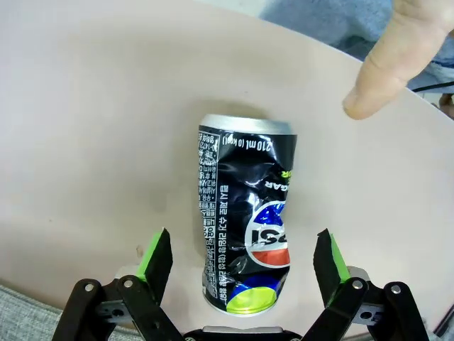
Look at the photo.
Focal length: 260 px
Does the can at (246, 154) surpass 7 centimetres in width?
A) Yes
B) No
B)
